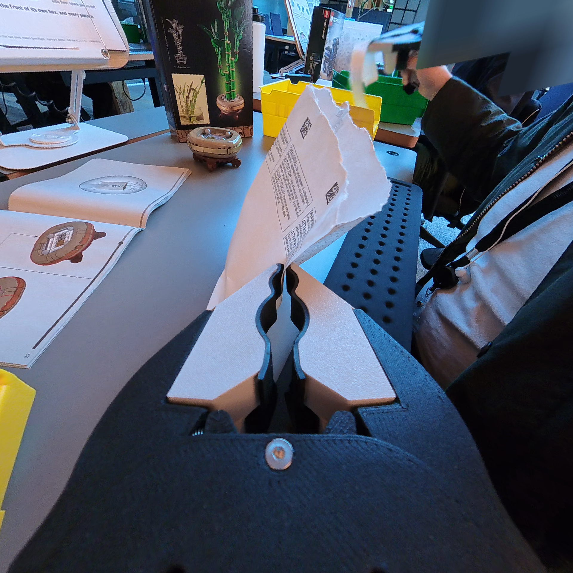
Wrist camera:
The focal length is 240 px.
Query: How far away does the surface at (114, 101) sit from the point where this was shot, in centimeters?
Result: approx. 200.4 cm
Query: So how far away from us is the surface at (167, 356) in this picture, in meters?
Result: approx. 0.077 m
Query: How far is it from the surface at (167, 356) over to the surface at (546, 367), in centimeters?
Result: approx. 24.2 cm
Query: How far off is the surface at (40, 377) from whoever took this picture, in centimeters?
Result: approx. 18.4 cm
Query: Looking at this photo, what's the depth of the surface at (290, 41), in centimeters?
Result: approx. 352.9 cm
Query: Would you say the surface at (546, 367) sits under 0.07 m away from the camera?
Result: no
